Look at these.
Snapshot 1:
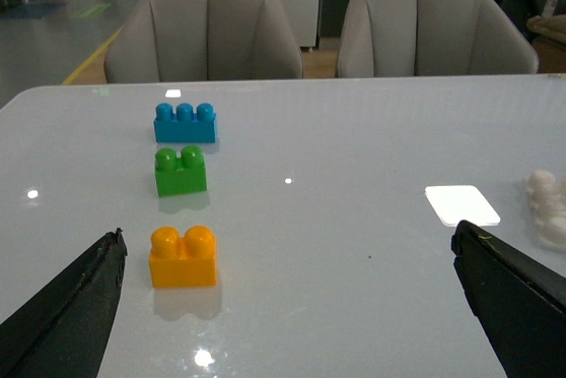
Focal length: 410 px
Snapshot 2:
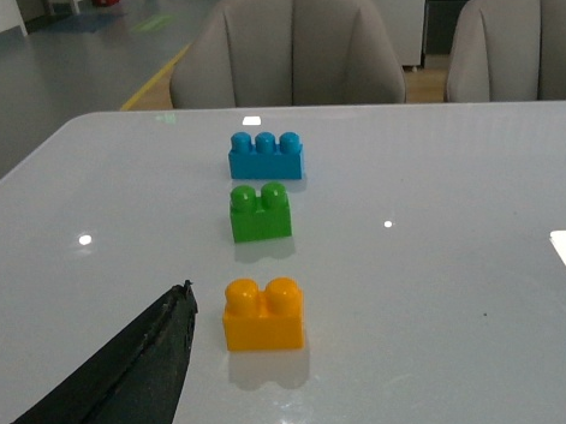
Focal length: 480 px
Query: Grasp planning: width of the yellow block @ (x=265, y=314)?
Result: Roughly 0.064 meters.
